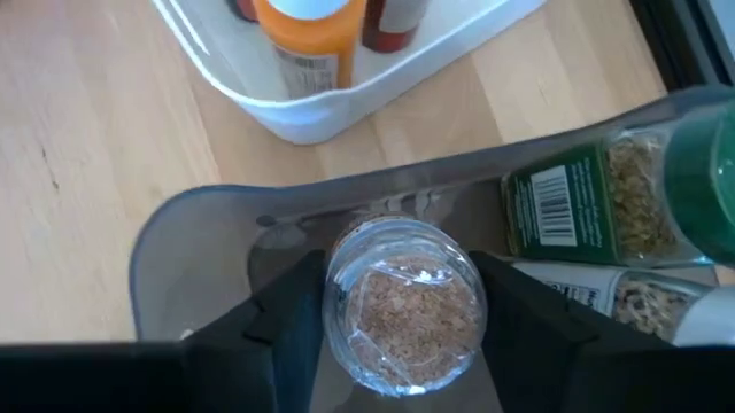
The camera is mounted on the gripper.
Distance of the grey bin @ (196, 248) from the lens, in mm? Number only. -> 175
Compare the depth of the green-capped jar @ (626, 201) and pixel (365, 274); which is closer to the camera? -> pixel (365, 274)
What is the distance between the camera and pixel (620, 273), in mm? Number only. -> 105
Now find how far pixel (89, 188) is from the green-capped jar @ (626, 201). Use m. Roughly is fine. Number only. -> 0.22
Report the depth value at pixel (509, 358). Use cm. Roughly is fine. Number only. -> 8
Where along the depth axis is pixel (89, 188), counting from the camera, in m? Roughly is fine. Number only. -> 0.18
